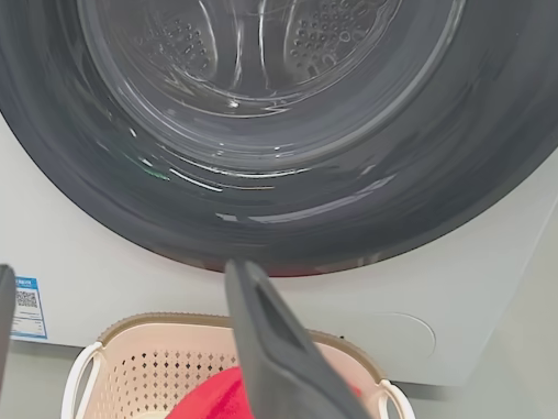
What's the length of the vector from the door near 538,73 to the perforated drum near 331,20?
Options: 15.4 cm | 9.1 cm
15.4 cm
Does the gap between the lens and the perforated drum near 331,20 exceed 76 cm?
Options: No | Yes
No
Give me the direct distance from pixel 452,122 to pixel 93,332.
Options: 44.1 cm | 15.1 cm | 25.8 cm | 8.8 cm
44.1 cm
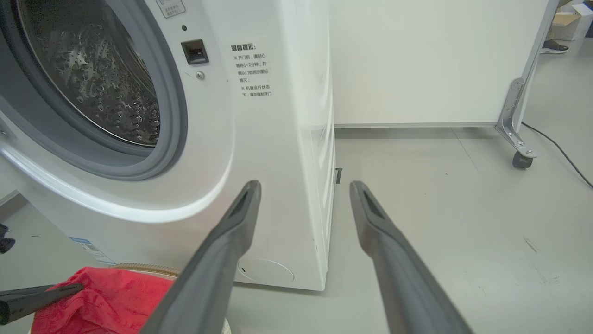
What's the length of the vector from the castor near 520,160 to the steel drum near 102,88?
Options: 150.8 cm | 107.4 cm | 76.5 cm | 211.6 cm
107.4 cm
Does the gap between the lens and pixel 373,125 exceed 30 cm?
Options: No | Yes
Yes
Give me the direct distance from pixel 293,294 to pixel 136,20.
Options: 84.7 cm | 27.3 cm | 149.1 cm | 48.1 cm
48.1 cm
